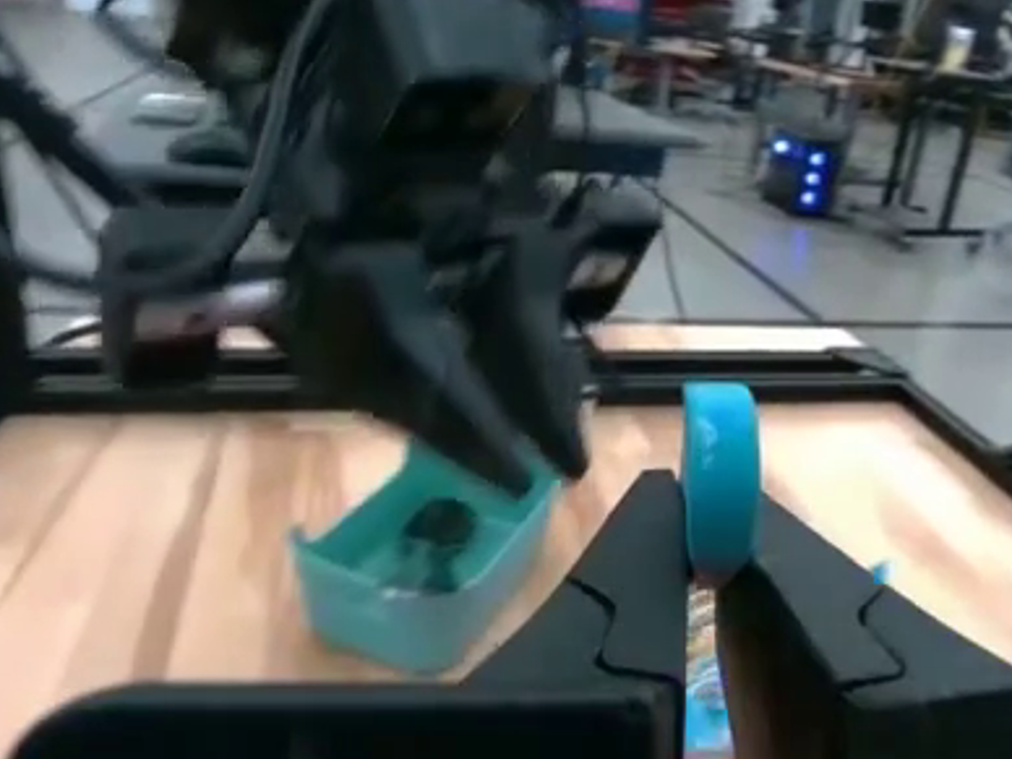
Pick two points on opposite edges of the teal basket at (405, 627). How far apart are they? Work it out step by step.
True span ≈ 10.9 cm
Edges: (340, 523), (521, 583)
Span in the image = √((521 - 340)² + (583 - 523)²) = 191 px
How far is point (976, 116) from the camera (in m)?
4.67
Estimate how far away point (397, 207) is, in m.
0.26
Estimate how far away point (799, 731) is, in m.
0.07
